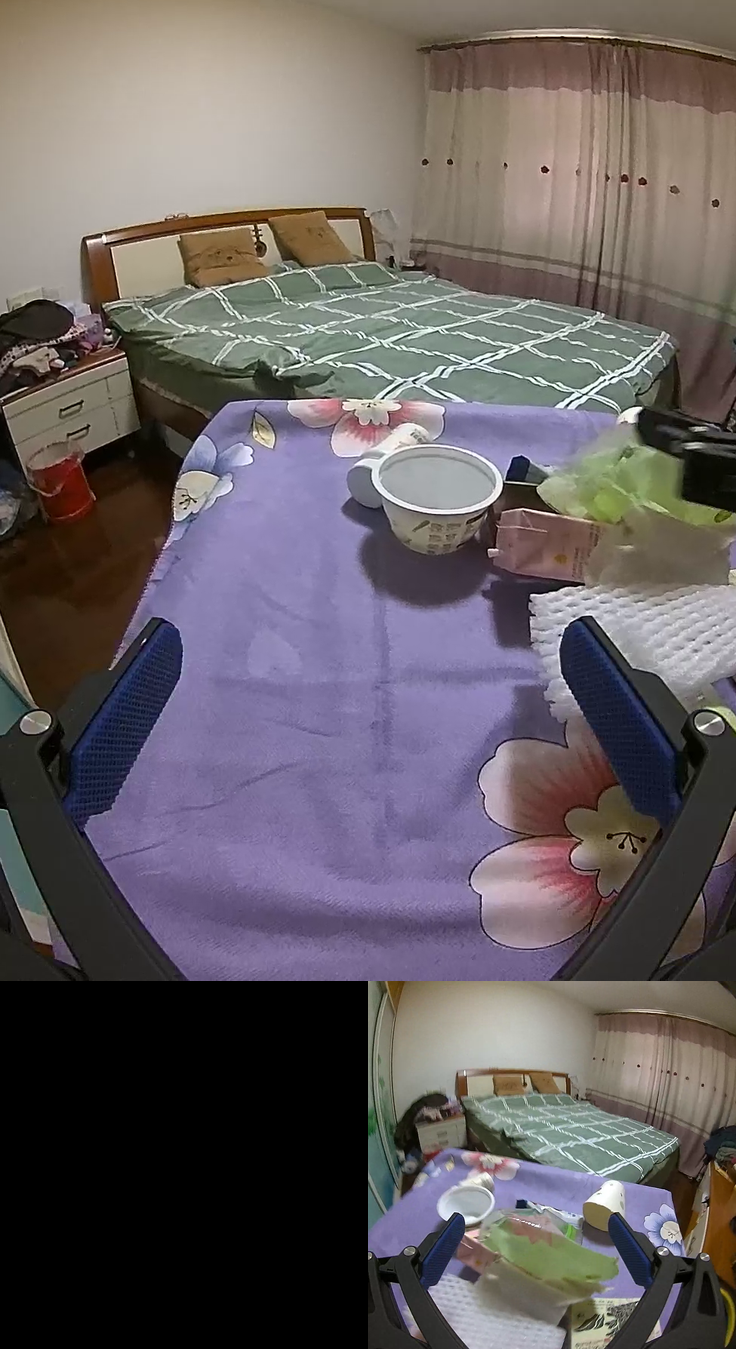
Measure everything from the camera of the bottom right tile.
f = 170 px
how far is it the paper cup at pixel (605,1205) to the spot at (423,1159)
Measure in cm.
188.4 cm
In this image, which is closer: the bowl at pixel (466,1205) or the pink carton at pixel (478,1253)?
the pink carton
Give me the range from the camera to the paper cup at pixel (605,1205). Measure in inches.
11.0 in
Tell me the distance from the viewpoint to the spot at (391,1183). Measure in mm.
1063 mm
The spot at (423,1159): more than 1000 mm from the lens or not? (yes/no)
yes
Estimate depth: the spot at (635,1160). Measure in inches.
38.1 in
